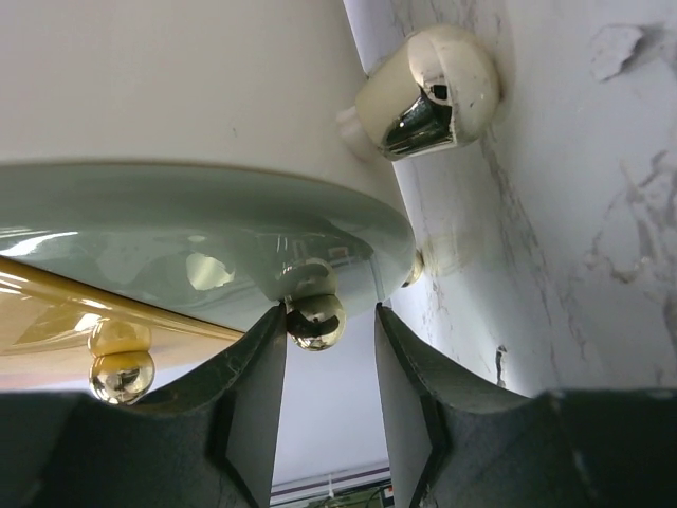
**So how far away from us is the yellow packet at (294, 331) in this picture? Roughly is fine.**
I can't spot any yellow packet.

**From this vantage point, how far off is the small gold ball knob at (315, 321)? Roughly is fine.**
Relative to the camera, the small gold ball knob at (315, 321) sits at a depth of 15 centimetres.

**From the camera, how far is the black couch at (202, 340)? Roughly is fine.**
I can't find the black couch in this picture.

